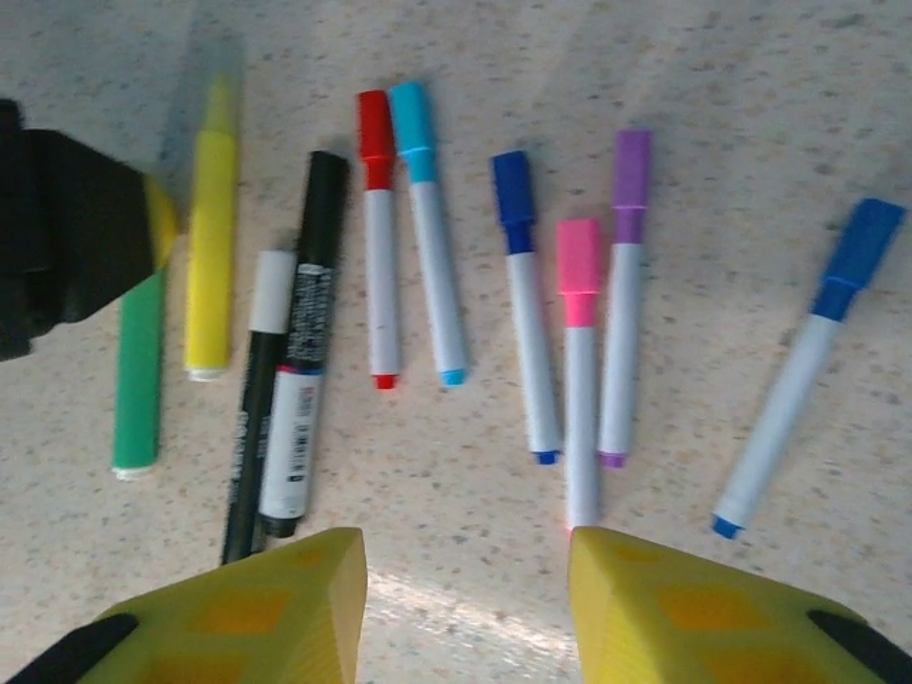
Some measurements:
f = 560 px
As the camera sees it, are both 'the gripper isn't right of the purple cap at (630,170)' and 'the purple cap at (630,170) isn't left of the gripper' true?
Yes
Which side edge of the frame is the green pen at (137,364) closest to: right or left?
Left
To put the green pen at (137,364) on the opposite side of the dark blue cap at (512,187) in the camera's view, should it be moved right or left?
Right
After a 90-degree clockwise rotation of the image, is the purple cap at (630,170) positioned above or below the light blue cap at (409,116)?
Below
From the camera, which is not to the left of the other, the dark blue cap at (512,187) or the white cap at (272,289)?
The dark blue cap
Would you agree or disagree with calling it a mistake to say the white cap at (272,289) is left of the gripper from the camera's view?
Disagree
